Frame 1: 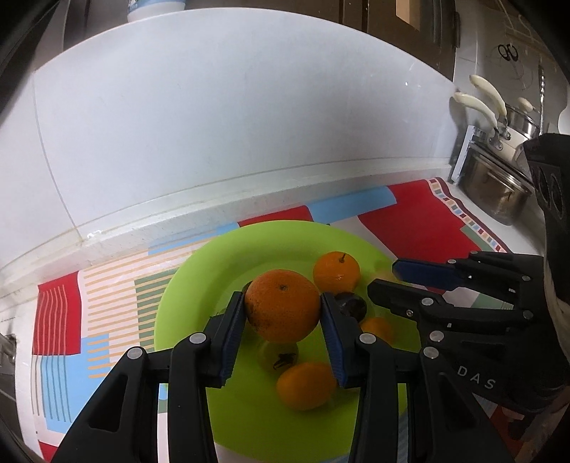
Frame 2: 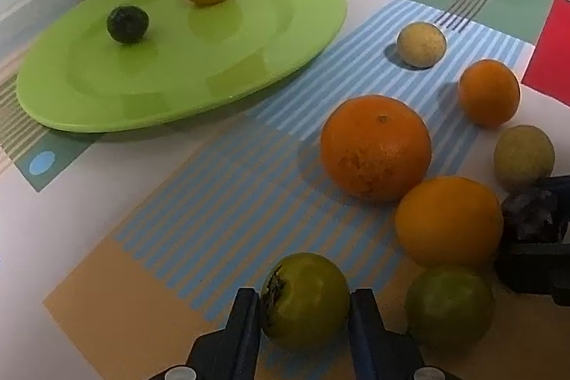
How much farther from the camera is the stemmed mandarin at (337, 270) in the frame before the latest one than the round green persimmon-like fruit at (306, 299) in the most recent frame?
6.0 centimeters

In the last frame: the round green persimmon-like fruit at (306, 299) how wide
2.5 centimeters

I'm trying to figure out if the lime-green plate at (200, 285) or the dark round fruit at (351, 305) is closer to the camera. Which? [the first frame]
the dark round fruit

